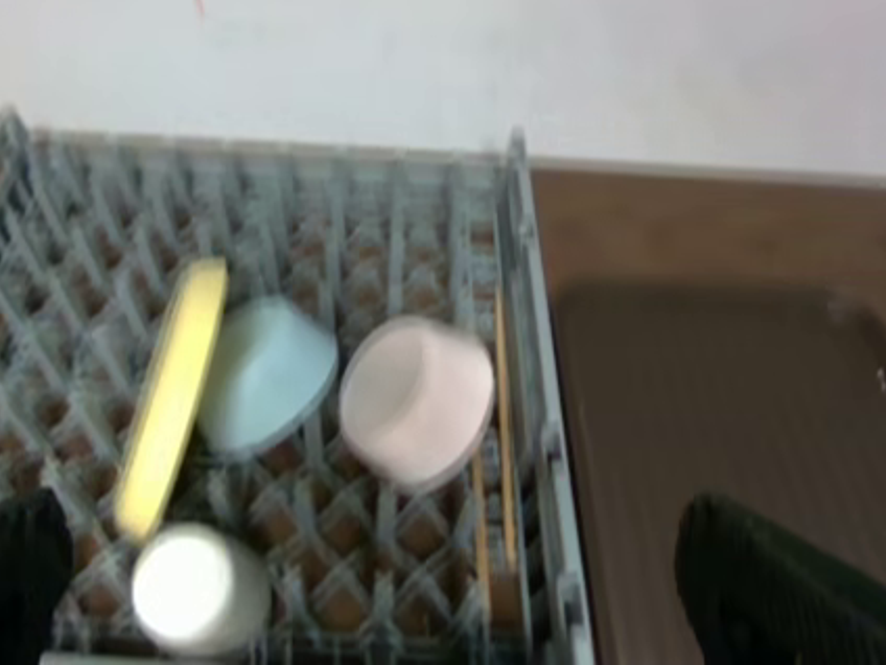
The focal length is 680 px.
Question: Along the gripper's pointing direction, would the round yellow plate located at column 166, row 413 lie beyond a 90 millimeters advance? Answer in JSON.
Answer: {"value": true}

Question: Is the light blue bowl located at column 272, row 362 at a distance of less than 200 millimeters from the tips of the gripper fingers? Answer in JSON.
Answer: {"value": false}

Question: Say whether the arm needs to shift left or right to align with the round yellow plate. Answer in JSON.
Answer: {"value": "left"}

